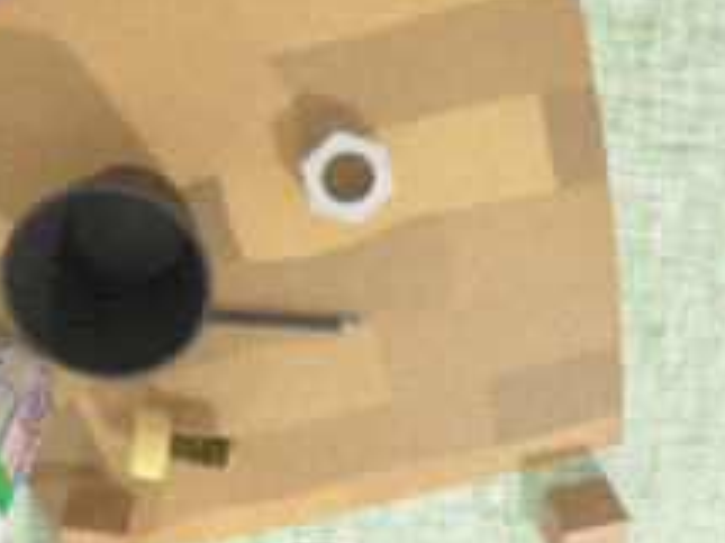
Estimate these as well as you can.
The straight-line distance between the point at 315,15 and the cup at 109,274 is 0.161 m.
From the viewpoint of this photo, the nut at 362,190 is 0.369 m away.
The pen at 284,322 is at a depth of 0.392 m.
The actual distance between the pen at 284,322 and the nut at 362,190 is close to 0.079 m.
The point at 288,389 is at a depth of 0.415 m.
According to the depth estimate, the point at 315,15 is 0.344 m from the camera.
